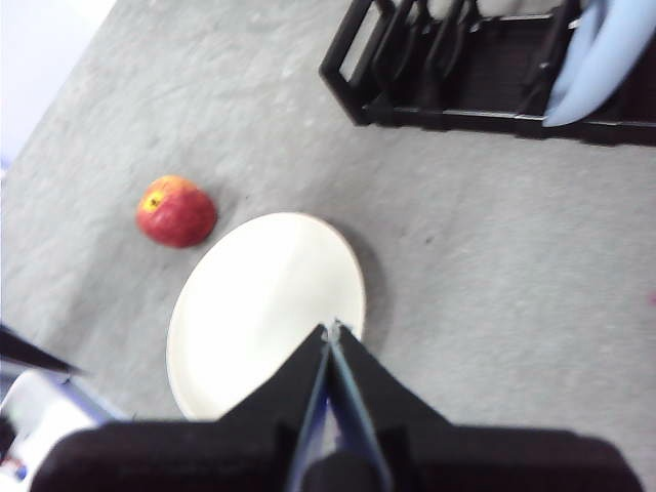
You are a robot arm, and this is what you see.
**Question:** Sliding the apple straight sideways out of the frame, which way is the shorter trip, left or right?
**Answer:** left

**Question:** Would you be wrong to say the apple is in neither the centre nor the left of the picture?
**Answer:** yes

